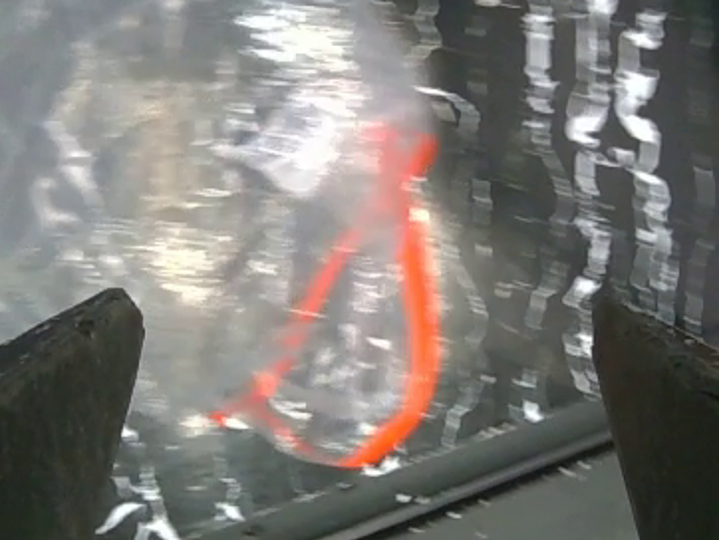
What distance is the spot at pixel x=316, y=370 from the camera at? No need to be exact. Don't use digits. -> Sixteen inches
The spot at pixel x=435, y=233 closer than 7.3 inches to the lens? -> No
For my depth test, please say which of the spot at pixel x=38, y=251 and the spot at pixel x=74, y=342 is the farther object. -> The spot at pixel x=38, y=251
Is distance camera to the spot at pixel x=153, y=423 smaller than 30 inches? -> Yes
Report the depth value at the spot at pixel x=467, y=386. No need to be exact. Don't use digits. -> Eighteen inches
